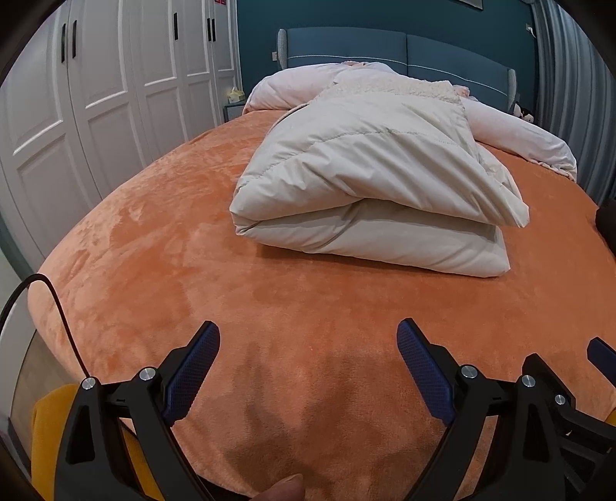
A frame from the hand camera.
the orange bed at x=162, y=247 depth from viewpoint (m) ... 0.23
pixel x=335, y=189 observed depth (m) ... 0.15
foreground pick, pixel x=288, y=352 vs pixel x=277, y=439 ... pixel x=277, y=439
closer one (pixel x=348, y=427, pixel x=280, y=101) ... pixel x=348, y=427
line length pixel x=348, y=427 to the orange bed at x=162, y=247 (m) ... 0.25
